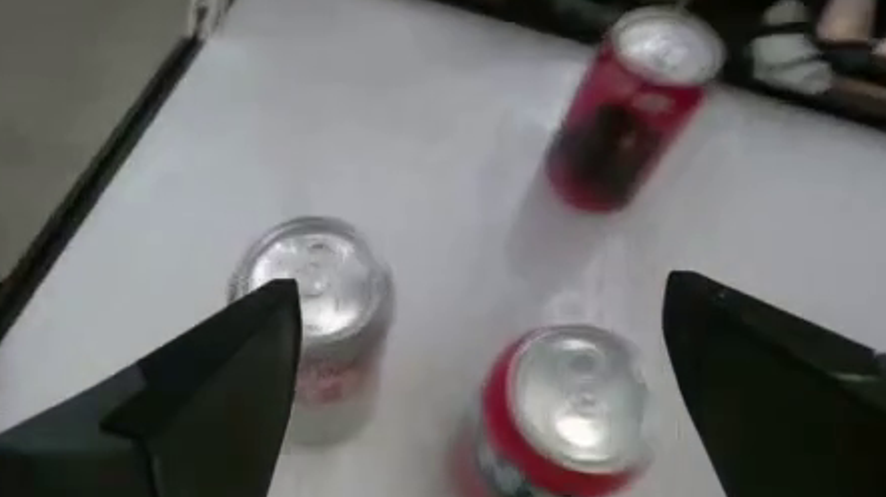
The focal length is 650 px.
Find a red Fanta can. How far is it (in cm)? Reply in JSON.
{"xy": [568, 407], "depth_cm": 23.2}
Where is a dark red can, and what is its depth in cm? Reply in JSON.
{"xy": [630, 107], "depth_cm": 33.9}
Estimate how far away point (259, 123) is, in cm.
44.0
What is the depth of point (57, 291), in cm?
36.1
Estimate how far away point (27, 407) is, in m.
0.326
